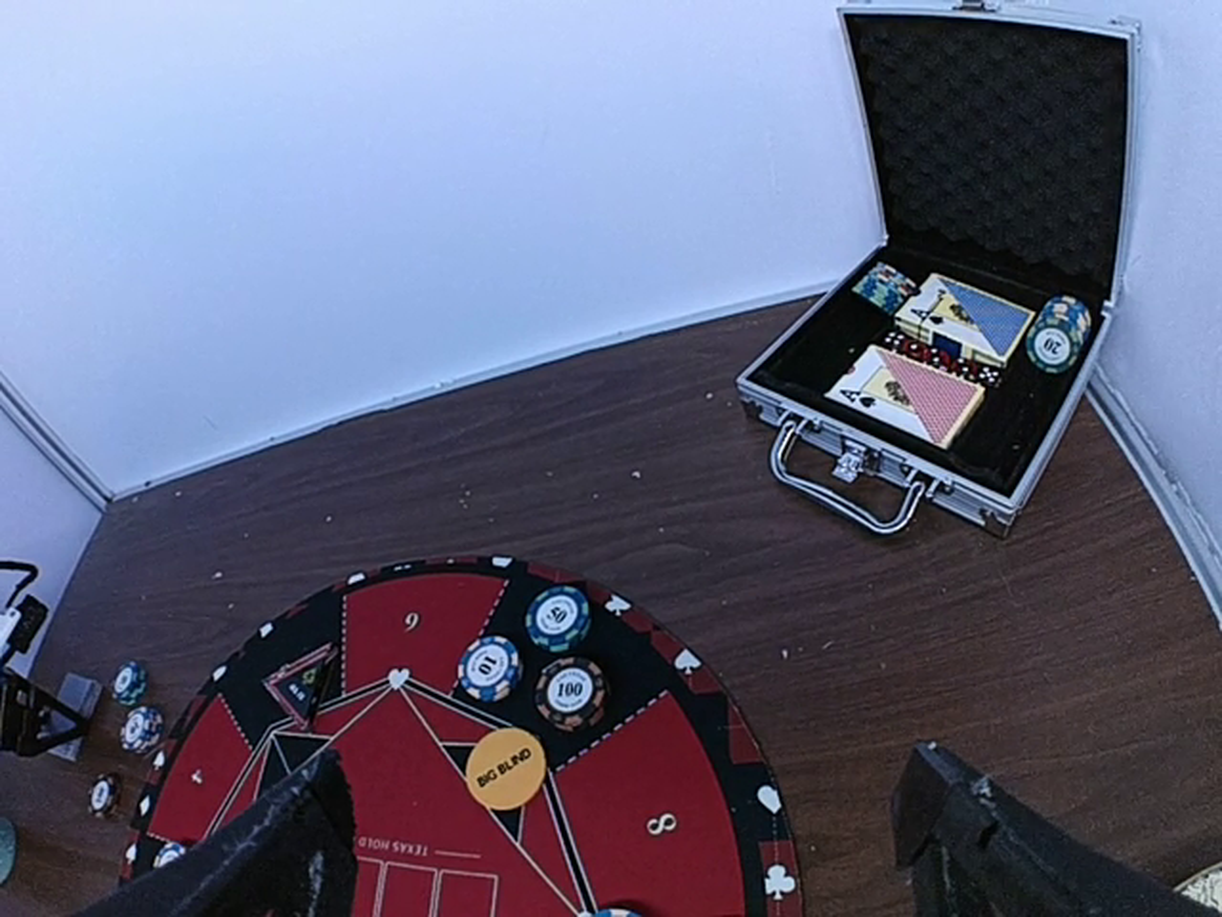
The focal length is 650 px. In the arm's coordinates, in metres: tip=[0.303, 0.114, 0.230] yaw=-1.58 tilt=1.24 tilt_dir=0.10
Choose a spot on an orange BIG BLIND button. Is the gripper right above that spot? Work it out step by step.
Orange BIG BLIND button: pixel (505, 767)
Going straight down, the gripper lands at: (779, 908)
Gap right in the picture: about -0.140 m
Gap up in the picture: about 0.086 m
Picture right, in the arm's axes = (cos(yaw), sin(yaw)) = (cos(-1.58), sin(-1.58)) = (-0.009, -1.000)
Picture up, in the arm's axes = (-sin(yaw), cos(yaw)) = (1.000, -0.009)
Move = gap right * picture right + gap up * picture up = -0.140 * (-0.009, -1.000) + 0.086 * (1.000, -0.009) = (0.087, 0.139) m
Target = tip + move = (0.303, 0.114) + (0.087, 0.139) = (0.390, 0.253) m
Length of the move = sqrt(0.087^2 + 0.139^2) = 0.164 m
Lined up (within 0.02 m)? 0.164 >= 0.02, so no
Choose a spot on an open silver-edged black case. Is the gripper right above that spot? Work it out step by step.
Open silver-edged black case: pixel (1041, 405)
Going straight down, the gripper lands at: (779, 908)
Gap right in the picture: about 0.215 m
Gap up in the picture: about 0.245 m
Picture right, in the arm's axes = (cos(yaw), sin(yaw)) = (cos(-1.58), sin(-1.58)) = (-0.009, -1.000)
Picture up, in the arm's axes = (-sin(yaw), cos(yaw)) = (1.000, -0.009)
Move = gap right * picture right + gap up * picture up = 0.215 * (-0.009, -1.000) + 0.245 * (1.000, -0.009) = (0.243, -0.217) m
Target = tip + move = (0.303, 0.114) + (0.243, -0.217) = (0.546, -0.103) m
Length of the move = sqrt(0.243^2 + (-0.217)^2) = 0.326 m
Lined up (within 0.02 m)? 0.326 >= 0.02, so no
